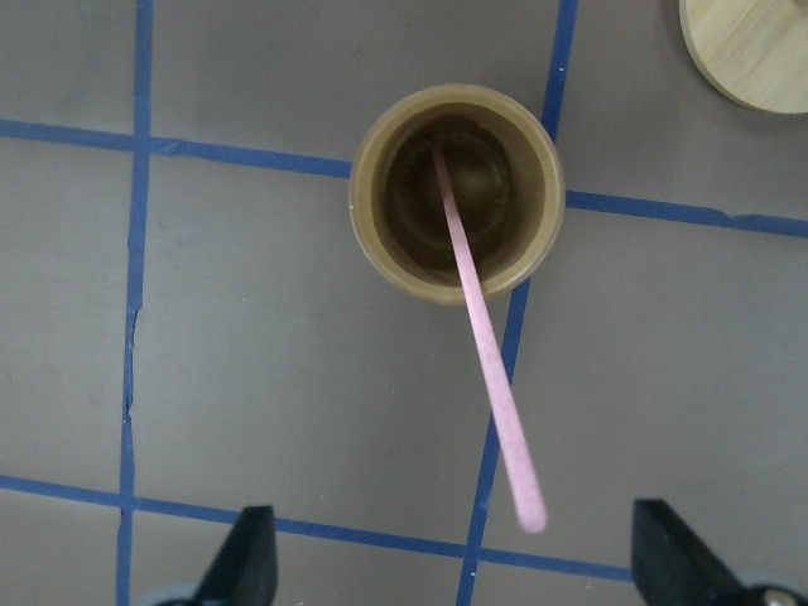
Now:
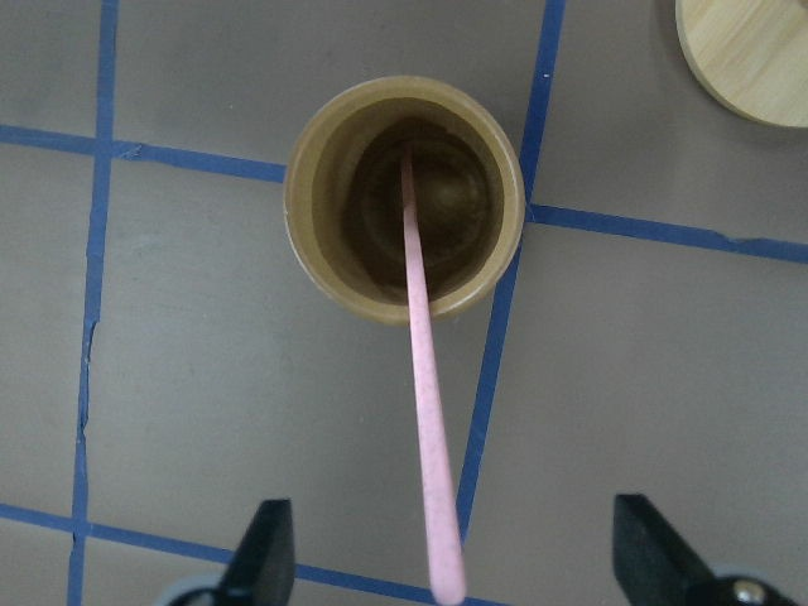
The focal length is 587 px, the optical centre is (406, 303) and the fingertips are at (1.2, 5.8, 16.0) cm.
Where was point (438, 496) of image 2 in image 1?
[516, 446]
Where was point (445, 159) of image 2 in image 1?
[469, 149]
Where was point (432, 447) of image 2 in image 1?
[504, 406]
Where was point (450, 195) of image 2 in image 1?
[476, 182]
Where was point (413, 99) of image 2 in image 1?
[463, 103]
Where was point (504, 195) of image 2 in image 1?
[545, 187]
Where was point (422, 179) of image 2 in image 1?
[450, 169]
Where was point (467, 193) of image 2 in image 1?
[492, 180]
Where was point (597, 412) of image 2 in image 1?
[611, 379]
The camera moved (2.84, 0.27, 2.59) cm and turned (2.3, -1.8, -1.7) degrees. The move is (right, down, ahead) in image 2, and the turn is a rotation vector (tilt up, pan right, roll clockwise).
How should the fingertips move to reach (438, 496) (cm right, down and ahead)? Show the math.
Same point in image 1: (516, 446)
Lens distortion: small
With the camera's turn undone = (516, 446) rotated by (-2.3, 1.8, 1.7) degrees = (532, 476)
Disparity in x = 532 - 438 = 94 px
Pixels from centre = 532 - 406 = 126 px
Depth = (focal length * move right - pixels from centre * move ahead) / disparity = (587 * 2.84 - 126 * 2.59) / 94 = (1667.08 - 326.34) / 94 = 1340.74 / 94 = 14.3 cm
Right of the camera = (x - centre x) * depth / focal length = (438 - 406) * 14.3 / 587 = 0.8 cm
Down from the camera = (y - centre y) * depth / focal length = (496 - 303) * 14.3 / 587 = 4.7 cm
Offset = (right, down, depth) - fingertips = (0.8, 4.7, 14.3) - (1.2, 5.8, 16.0) = (-0.4, -1.1, -1.7) cm
Would the fingertips close on that exact spot? maybe
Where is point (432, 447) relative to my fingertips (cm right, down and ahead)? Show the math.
Same point in image 1: (504, 406)
Lens distortion: small
With the camera's turn undone = (504, 406) rotated by (-2.3, 1.8, 1.7) degrees = (520, 434)
Disparity in x = 520 - 432 = 88 px
Pixels from centre = 520 - 406 = 114 px
Depth = (focal length * move right - pixels from centre * move ahead) / disparity = (587 * 2.84 - 114 * 2.59) / 88 = (1667.08 - 295.26) / 88 = 1371.82 / 88 = 15.6 cm
Right of the camera = (x - centre x) * depth / focal length = (432 - 406) * 15.6 / 587 = 0.7 cm
Down from the camera = (y - centre y) * depth / focal length = (447 - 303) * 15.6 / 587 = 3.8 cm
Offset = (right, down, depth) - fingertips = (0.7, 3.8, 15.6) - (1.2, 5.8, 16.0) = (-0.5, -2.0, -0.4) cm
Would the fingertips close on that exact spot? no
